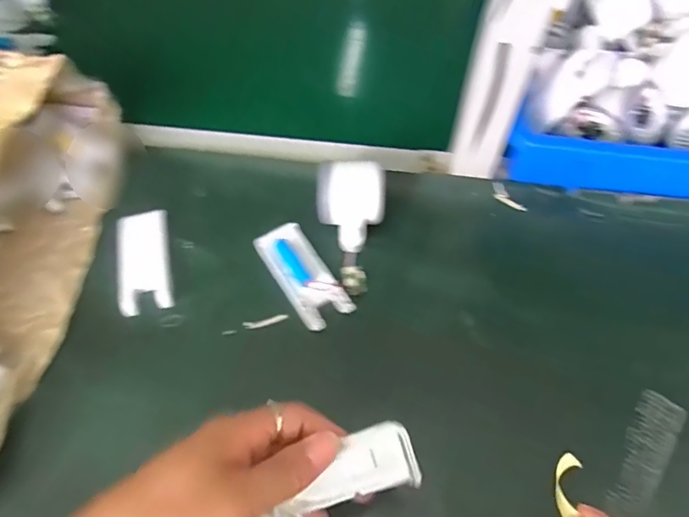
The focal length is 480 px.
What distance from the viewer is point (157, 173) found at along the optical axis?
0.477 m

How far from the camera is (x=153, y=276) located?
43.1 centimetres

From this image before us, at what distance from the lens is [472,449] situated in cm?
38.6

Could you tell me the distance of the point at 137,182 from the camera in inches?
18.78

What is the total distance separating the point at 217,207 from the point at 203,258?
2.14 inches

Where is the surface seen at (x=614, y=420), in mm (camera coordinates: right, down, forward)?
(210, 126, 361)

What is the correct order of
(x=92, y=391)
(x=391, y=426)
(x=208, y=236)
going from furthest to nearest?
1. (x=208, y=236)
2. (x=92, y=391)
3. (x=391, y=426)

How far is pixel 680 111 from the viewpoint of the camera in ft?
1.529

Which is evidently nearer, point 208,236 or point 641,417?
point 641,417

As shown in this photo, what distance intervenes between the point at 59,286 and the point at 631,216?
541 mm

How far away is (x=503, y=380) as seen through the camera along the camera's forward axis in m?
0.400

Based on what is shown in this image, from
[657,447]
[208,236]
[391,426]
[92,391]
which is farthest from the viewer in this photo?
[208,236]

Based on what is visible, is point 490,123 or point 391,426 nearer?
point 391,426

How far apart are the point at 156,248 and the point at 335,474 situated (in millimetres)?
271

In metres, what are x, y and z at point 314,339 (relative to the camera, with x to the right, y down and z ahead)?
(-0.024, 0.068, 0.397)

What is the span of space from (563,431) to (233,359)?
0.896ft

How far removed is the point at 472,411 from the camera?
39.6 cm

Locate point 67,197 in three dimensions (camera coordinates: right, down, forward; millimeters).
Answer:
(-275, -61, 481)

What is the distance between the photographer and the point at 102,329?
41.0 cm

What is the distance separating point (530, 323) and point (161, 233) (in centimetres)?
34.8

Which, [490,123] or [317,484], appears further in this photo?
[490,123]

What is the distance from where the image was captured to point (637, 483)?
337 millimetres

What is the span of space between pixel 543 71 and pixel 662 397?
0.311 m
